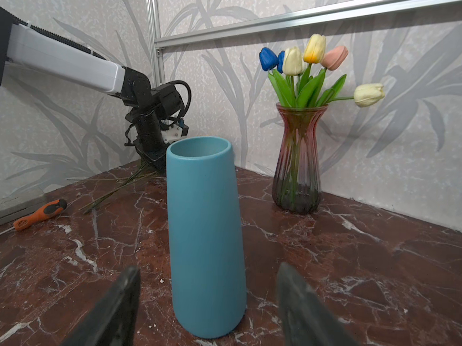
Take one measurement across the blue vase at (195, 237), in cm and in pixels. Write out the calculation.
Real size: about 8.2 cm
Edges: (169, 239), (241, 235)
Apparent size = sqrt((241 - 169)^2 + (239 - 235)^2) = 72 px
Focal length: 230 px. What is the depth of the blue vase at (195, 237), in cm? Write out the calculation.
Distance from the camera = focal length * real size / apparent size = 230 * 8.2 / 72 = 26.2 cm
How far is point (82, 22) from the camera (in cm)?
72.6
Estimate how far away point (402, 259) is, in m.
0.370
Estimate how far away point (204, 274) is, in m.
0.252
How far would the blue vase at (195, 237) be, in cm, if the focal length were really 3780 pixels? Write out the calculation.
Distance from the camera = focal length * real size / apparent size = 3780 * 8.2 / 72 = 430.5 cm
